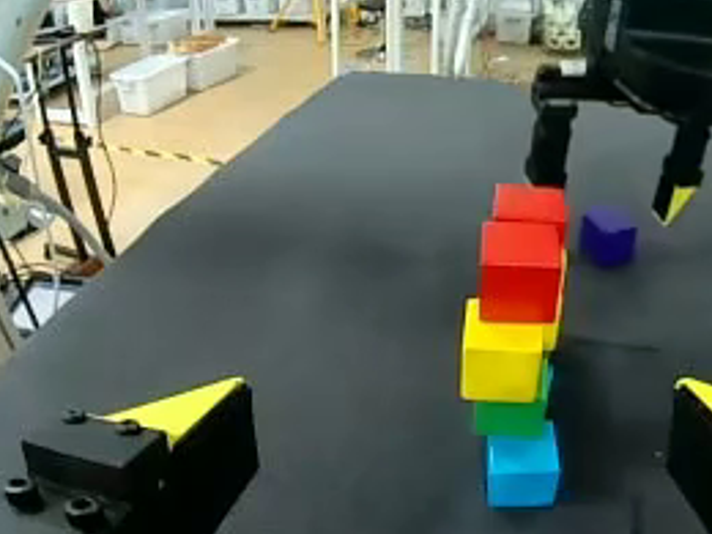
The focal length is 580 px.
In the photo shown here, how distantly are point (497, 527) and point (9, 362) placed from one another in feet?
1.036

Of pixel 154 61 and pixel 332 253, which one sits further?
pixel 154 61

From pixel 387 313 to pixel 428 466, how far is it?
0.120 metres

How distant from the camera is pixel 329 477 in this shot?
0.887 ft

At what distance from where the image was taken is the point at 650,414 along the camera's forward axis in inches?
10.84

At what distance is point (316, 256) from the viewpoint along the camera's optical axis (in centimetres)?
42.6

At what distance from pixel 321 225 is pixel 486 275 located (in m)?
0.265

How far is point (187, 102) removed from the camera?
10.434ft

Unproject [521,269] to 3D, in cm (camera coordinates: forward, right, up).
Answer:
(20.5, 6.0, -0.1)

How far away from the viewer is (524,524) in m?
0.237

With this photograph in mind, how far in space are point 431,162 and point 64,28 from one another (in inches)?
53.64

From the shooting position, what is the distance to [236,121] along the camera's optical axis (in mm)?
2851

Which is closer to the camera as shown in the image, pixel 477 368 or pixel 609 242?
pixel 477 368

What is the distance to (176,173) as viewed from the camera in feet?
7.936

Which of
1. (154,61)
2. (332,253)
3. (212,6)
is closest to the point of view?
(332,253)

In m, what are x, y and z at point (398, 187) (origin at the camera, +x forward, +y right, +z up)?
(0.506, 0.037, 0.070)

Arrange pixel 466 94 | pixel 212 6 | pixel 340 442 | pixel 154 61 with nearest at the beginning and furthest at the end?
pixel 340 442
pixel 466 94
pixel 154 61
pixel 212 6

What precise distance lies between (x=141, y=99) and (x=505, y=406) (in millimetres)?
3257

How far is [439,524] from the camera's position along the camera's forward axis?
24.3cm

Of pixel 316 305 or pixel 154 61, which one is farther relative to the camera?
pixel 154 61

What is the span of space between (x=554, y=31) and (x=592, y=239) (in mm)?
3814

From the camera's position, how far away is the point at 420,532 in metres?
0.240

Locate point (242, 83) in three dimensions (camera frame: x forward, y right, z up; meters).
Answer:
(3.374, -0.723, 1.085)
